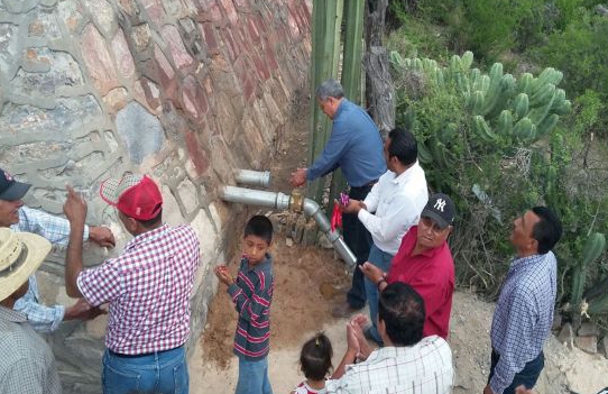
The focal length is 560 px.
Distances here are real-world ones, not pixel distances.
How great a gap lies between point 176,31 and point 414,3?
7.54 m

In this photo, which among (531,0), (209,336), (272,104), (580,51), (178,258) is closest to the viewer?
(178,258)

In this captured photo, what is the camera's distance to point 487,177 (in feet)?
17.4

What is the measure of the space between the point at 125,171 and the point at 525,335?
2649 mm

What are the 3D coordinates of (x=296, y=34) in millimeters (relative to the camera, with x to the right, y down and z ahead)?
(-103, -2308, 7866)

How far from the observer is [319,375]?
2.74 m

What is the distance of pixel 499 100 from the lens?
5.98 metres

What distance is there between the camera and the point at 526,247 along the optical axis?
313 centimetres

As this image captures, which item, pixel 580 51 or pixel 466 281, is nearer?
pixel 466 281

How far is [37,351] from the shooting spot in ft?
7.82

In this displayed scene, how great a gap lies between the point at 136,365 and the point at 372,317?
6.47 ft

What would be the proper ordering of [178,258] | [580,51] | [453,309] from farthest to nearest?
[580,51] > [453,309] > [178,258]

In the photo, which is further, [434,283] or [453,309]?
[453,309]

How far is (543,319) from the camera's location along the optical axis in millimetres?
3092

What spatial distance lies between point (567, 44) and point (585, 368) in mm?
5883

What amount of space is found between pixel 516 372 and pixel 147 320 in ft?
6.86

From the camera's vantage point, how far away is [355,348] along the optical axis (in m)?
2.65

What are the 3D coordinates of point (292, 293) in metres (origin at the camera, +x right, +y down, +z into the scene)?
(-0.10, 0.82, 4.75)

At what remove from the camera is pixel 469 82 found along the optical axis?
630cm

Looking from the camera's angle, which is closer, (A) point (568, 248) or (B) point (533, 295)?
(B) point (533, 295)

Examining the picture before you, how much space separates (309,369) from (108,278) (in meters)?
1.04

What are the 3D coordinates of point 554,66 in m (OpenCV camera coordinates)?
(4.06, -2.11, 8.94)

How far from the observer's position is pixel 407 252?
3.28 m
